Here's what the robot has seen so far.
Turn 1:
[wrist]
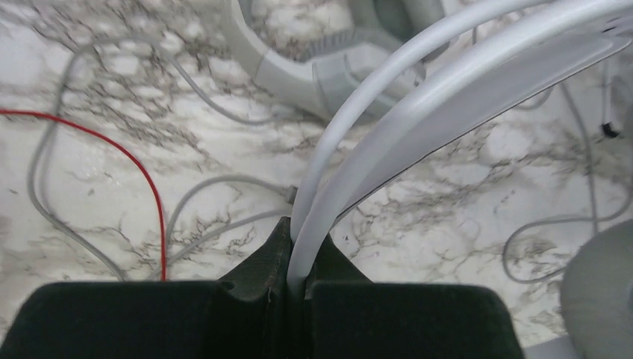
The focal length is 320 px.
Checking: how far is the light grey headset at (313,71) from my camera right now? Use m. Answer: Roughly 0.252 m
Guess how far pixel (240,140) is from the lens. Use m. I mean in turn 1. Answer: Roughly 0.313 m
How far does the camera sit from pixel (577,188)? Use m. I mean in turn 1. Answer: Roughly 0.430 m
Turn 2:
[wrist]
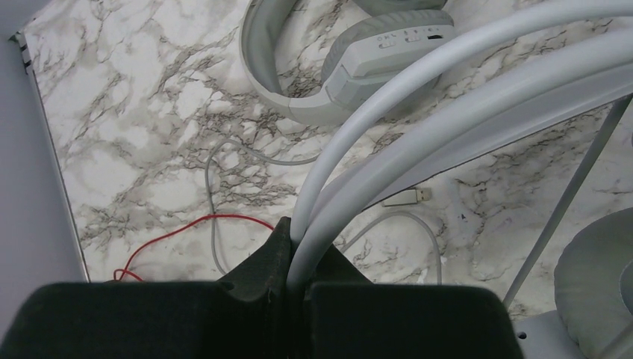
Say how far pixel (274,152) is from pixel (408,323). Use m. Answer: Roughly 0.354 m
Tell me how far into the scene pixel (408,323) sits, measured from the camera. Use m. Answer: Roughly 0.031 m
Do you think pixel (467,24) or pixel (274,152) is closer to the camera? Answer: Pixel (467,24)
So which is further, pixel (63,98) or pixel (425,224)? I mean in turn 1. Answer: Pixel (425,224)
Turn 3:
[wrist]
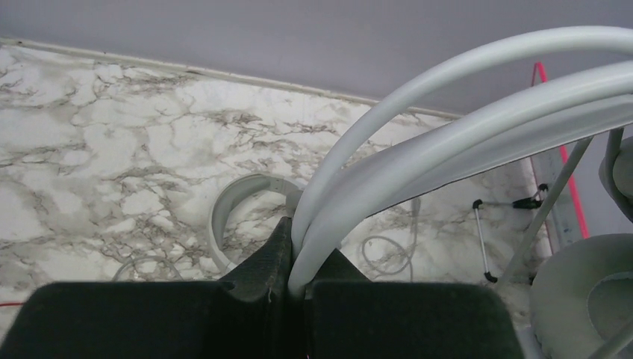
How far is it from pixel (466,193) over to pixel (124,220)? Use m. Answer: Roughly 0.623 m
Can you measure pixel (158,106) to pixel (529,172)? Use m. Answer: Roughly 0.775 m
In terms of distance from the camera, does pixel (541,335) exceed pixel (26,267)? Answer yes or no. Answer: No
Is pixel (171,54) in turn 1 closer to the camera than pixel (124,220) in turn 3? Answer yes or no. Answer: Yes
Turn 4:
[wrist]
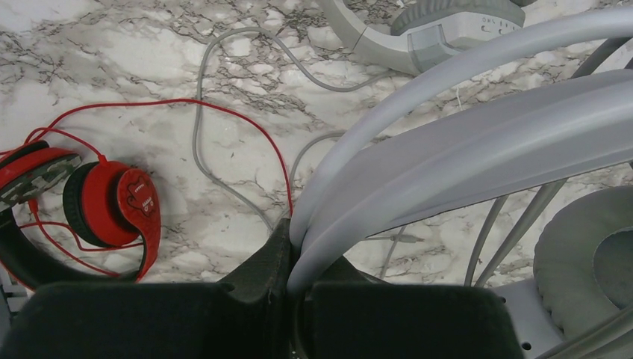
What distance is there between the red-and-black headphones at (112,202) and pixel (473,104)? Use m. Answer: Roughly 0.393 m
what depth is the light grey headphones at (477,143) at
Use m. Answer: Roughly 0.070 m
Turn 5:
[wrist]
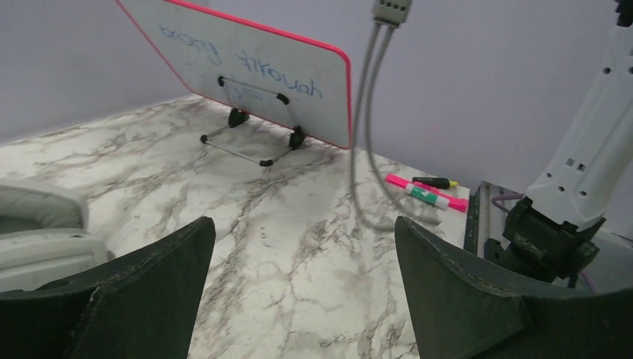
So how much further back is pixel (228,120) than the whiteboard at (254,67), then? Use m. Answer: Roughly 0.182 m
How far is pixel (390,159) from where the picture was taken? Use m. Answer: Roughly 0.739 m
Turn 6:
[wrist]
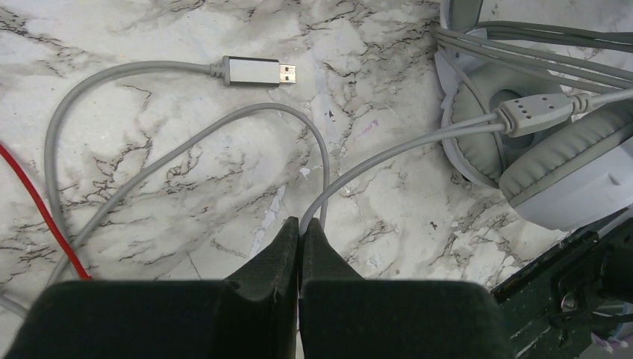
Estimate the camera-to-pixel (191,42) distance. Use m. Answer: Roughly 0.196 m
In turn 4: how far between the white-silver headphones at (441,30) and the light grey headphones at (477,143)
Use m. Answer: Roughly 0.230 m
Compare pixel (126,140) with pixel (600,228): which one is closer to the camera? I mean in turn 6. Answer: Pixel (126,140)
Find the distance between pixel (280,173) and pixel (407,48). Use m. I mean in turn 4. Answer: Roughly 0.191 m
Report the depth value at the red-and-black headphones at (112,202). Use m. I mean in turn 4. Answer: Roughly 0.304 m
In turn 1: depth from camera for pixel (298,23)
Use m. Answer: Roughly 0.328 m
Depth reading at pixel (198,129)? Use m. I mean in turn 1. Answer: Roughly 0.303 m
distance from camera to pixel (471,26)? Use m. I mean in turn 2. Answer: Roughly 0.307 m
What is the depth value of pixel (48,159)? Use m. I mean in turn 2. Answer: Roughly 0.525 m
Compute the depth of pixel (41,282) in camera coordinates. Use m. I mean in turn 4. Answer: Roughly 0.368 m
